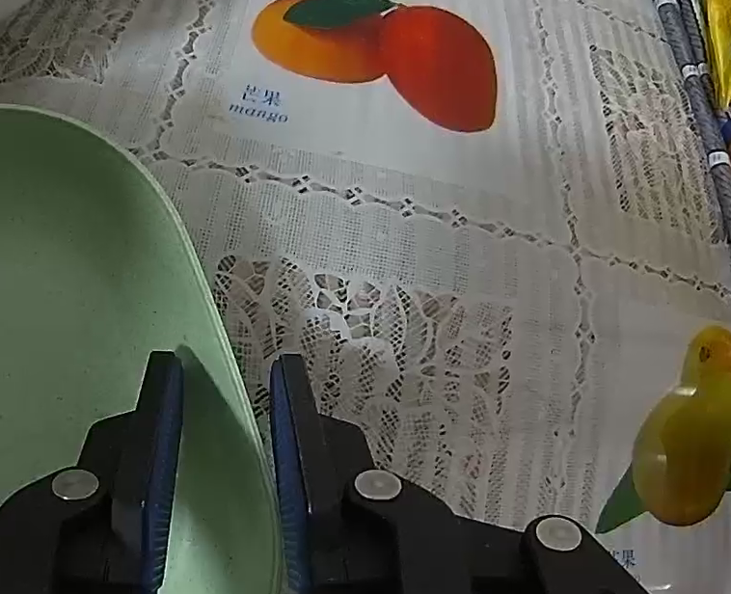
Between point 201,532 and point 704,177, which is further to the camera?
point 704,177

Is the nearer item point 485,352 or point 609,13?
point 485,352

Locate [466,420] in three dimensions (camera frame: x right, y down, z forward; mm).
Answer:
(26, 31, 147)

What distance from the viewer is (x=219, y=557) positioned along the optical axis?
0.367 feet

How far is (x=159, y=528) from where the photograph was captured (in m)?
0.073

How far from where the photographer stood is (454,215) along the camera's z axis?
6.47 inches

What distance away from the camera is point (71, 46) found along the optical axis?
15.0 centimetres

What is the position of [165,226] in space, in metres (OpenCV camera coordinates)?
(-0.038, -0.013, 0.109)

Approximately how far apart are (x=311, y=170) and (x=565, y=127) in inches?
3.65

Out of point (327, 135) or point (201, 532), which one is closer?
point (201, 532)

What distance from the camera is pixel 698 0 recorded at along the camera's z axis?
0.216m

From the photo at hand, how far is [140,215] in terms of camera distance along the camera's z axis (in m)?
0.112

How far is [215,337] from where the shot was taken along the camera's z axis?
0.105 meters

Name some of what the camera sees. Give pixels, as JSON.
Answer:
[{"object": "lace-patterned desk", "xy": [408, 258]}]

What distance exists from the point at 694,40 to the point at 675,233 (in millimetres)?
98

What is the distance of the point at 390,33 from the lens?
0.182 metres

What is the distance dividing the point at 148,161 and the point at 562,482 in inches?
5.50

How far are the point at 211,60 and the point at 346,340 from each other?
91 millimetres
